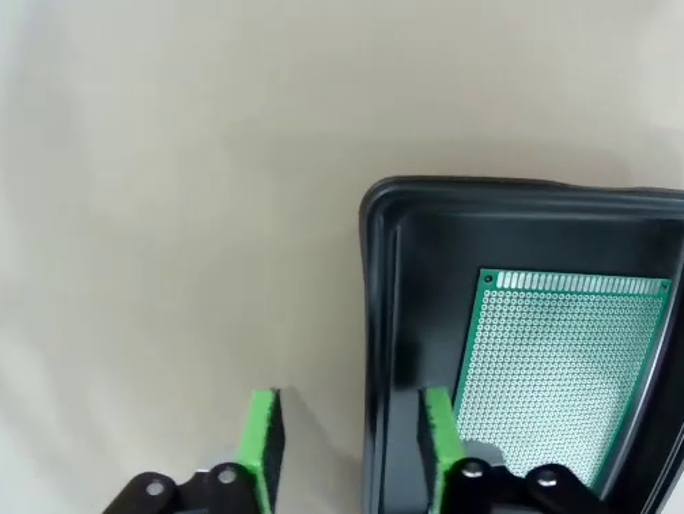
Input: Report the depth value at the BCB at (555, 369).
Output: It's roughly 16.9cm from the lens.
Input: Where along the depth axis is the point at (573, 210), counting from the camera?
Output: Looks like 11.8cm.
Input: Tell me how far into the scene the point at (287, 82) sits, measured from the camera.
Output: 13.4cm.
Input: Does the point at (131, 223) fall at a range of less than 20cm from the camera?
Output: Yes.
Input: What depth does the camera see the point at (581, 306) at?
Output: It's about 15.9cm away.
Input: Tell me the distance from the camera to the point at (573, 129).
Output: The depth is 13.9cm.
